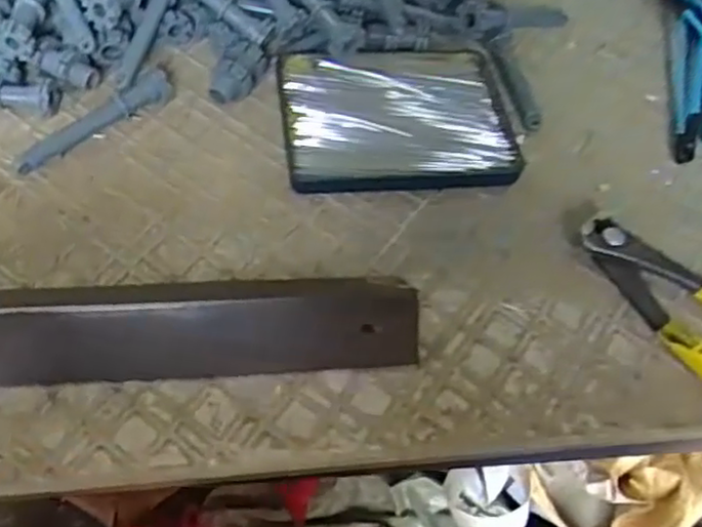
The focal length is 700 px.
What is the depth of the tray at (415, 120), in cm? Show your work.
Opposite edges: (281, 124), (509, 117)
Physical span ≈ 13.0 cm
Span in pixels = sqrt((509 - 281)^2 + (124 - 117)^2) = 228 px
Depth = focal length * physical span / span in pixels = 700 * 13.0 / 228 = 39.9 cm
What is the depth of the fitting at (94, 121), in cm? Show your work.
Opposite edges: (20, 158), (170, 81)
Physical span ≈ 9.3 cm
Span in pixels = sqrt((170 - 20)^2 + (158 - 81)^2) = 169 px
Depth = focal length * physical span / span in pixels = 700 * 9.3 / 169 = 38.5 cm
